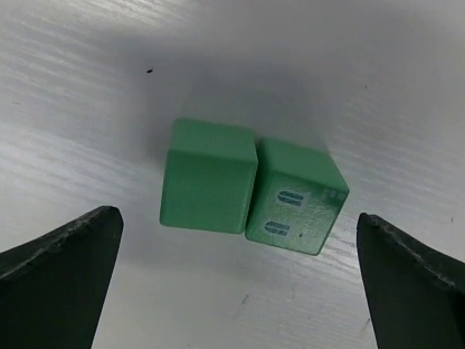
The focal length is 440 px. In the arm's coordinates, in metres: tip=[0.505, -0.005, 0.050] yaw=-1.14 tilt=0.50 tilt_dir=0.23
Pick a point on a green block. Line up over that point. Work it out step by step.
Green block: at (210, 171)
Where the gripper would land: (235, 216)
Offset right in the image: about -0.007 m
Offset up in the image: about 0.018 m
Image right, in the arm's axes = (cos(yaw), sin(yaw)) = (cos(-1.14), sin(-1.14)) = (0.418, -0.909)
Image up, in the arm's axes = (-sin(yaw), cos(yaw)) = (0.909, 0.418)
Move = offset right * image right + offset up * image up = -0.007 * (0.418, -0.909) + 0.018 * (0.909, 0.418) = (0.013, 0.014) m
New position = tip + move = (0.505, -0.005) + (0.013, 0.014) = (0.518, 0.009) m
Distance to move = sqrt(0.013^2 + 0.014^2) = 0.019 m
Lined up to begin with (within 0.02 m)? 0.019 < 0.02, so yes
